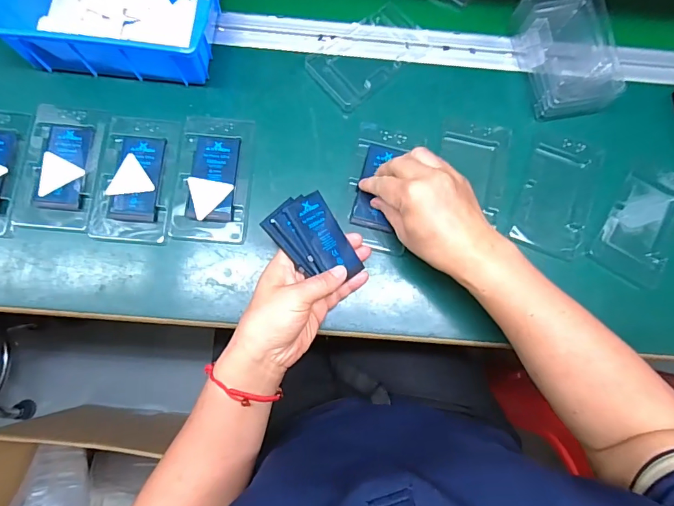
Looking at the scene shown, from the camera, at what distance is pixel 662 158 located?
0.445 metres

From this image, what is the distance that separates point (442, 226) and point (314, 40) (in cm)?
26.6

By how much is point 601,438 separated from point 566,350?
7.4cm

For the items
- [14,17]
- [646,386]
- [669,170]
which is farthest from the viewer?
[669,170]

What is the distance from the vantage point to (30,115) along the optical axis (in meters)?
0.415

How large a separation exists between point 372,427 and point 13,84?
0.503 m

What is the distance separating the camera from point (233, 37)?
44.8cm

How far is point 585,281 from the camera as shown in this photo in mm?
425

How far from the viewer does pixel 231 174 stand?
0.413m

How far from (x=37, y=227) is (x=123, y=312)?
11.9cm

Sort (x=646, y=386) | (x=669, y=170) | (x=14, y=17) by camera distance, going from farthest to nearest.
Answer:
(x=669, y=170), (x=14, y=17), (x=646, y=386)

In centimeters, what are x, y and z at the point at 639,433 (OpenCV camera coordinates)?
(22.6, 13.5, 31.7)

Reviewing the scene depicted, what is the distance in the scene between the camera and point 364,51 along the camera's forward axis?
1.469ft

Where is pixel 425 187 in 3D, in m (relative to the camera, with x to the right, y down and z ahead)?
(0.072, -0.053, 0.335)

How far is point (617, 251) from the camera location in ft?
1.372

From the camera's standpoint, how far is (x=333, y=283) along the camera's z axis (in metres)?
0.355

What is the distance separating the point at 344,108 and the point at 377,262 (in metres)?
0.164

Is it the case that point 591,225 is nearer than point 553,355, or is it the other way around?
point 553,355

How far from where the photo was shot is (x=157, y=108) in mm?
424

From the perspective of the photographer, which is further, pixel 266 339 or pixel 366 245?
pixel 366 245

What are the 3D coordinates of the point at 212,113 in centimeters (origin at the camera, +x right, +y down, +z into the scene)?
(-13.0, -14.5, 42.7)

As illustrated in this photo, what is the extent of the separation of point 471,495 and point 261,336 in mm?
178
